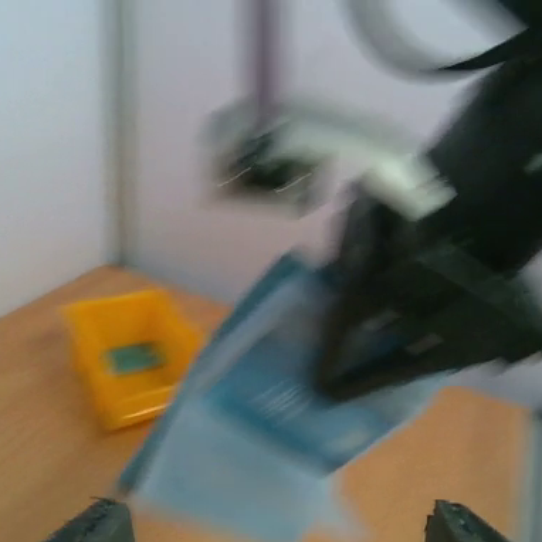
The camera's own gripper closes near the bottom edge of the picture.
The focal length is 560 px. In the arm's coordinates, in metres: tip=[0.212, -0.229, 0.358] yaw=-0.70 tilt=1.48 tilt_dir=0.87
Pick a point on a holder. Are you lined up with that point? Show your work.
Holder: at (267, 412)
Where the gripper would land if lowered vertically: below the picture
Gap right in the picture ≈ 0.002 m
Gap up in the picture ≈ 0.143 m
Picture right, in the arm's axes = (cos(yaw), sin(yaw)) = (cos(-0.70), sin(-0.70)) = (0.765, -0.644)
Picture up, in the arm's axes = (-sin(yaw), cos(yaw)) = (0.644, 0.765)
Move = gap right × picture right + gap up × picture up = 0.002 × (0.765, -0.644) + 0.143 × (0.644, 0.765) = (0.094, 0.108) m
Target = tip + move = (0.212, -0.229) + (0.094, 0.108) = (0.306, -0.121) m
Length of the move = √(0.094² + 0.108²) = 0.143 m
Lined up (within 0.02 m)? 0.143 ≥ 0.02, so no
